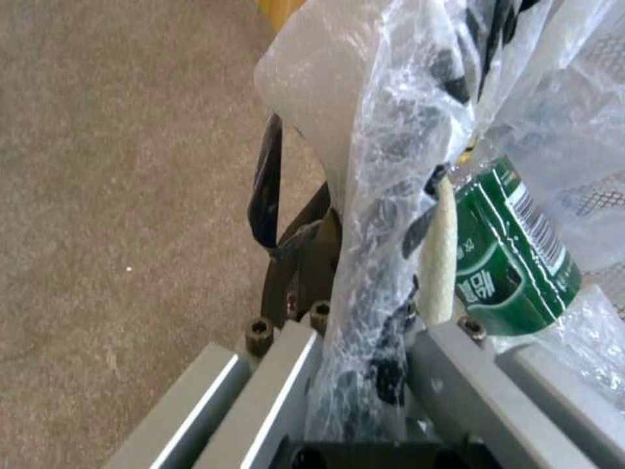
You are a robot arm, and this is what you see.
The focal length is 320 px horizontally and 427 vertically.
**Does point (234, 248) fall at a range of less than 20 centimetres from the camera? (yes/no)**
no

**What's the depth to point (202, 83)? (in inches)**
approximately 19.5 inches

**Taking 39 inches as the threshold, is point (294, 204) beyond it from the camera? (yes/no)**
no

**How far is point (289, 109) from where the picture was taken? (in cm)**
approximately 12.8 centimetres

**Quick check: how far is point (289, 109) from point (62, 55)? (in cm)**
approximately 49.0 centimetres

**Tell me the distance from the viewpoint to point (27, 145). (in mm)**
approximately 386 millimetres

